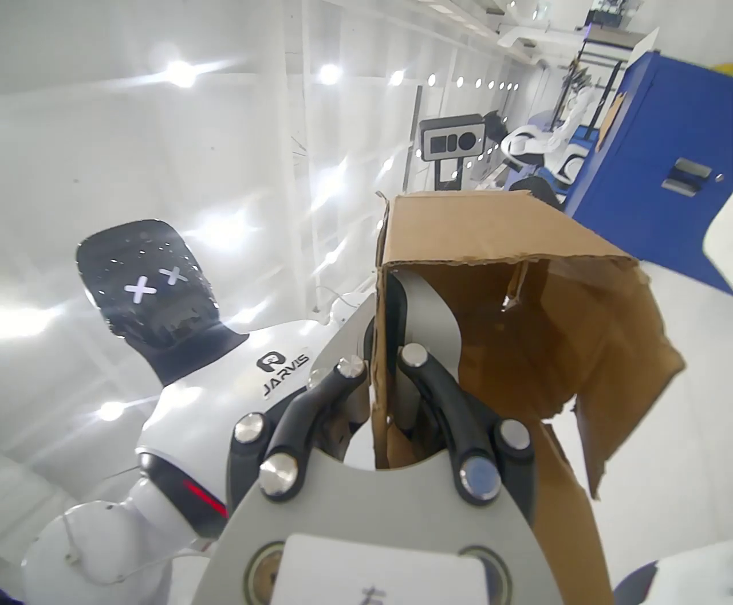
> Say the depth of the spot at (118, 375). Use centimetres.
284 cm.
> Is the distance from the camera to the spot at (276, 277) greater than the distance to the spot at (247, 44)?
Yes.
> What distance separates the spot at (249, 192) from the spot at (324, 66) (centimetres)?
198 cm.
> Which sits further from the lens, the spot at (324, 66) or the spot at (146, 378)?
The spot at (324, 66).
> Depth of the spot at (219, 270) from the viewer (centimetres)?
357 cm.
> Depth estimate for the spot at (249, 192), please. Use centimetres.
351 cm.
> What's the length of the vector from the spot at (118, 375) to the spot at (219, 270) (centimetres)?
162 cm.
